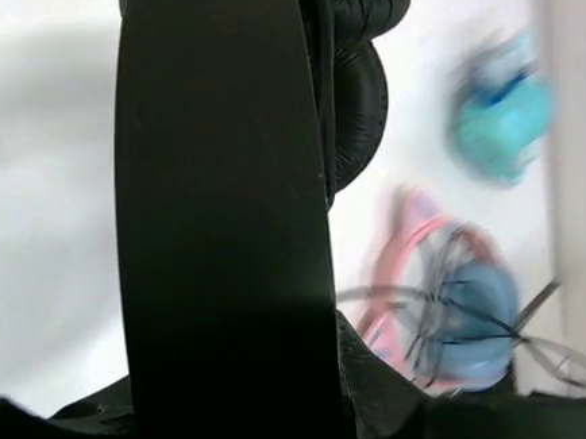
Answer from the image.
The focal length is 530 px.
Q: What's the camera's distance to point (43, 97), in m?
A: 0.297
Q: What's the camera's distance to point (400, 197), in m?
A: 0.528
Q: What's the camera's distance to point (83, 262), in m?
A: 0.314
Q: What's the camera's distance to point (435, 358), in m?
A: 0.566
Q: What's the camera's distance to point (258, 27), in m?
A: 0.073
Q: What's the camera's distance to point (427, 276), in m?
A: 0.567
